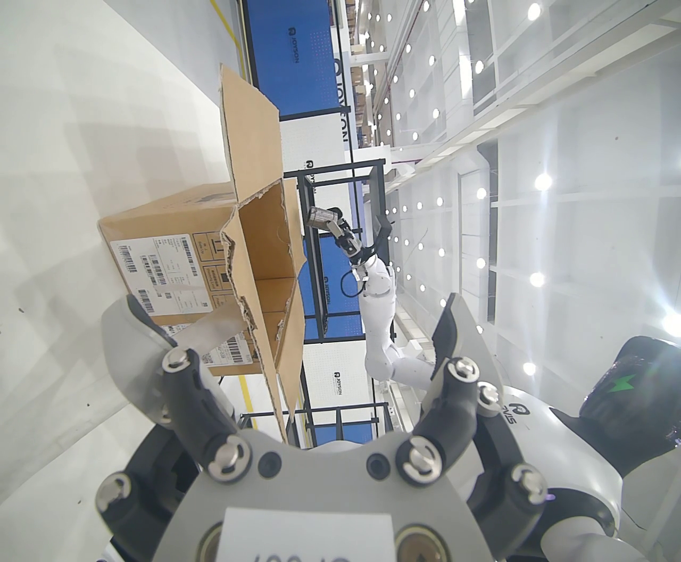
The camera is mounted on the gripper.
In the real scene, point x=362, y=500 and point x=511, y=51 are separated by 5.88 metres, point to point.
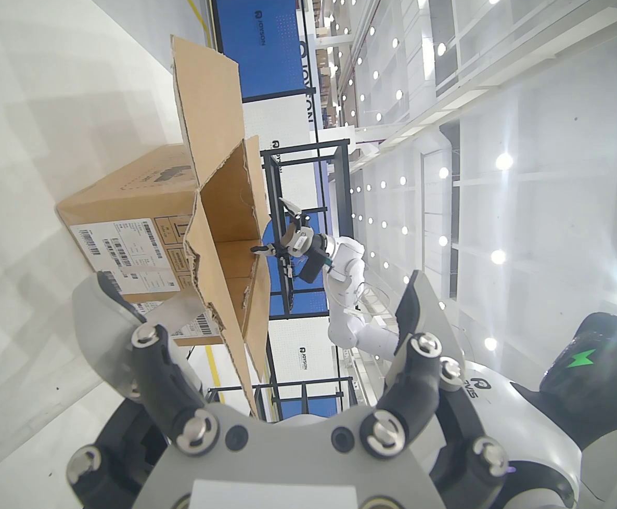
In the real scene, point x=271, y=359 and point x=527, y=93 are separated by 5.50 metres, point to point.
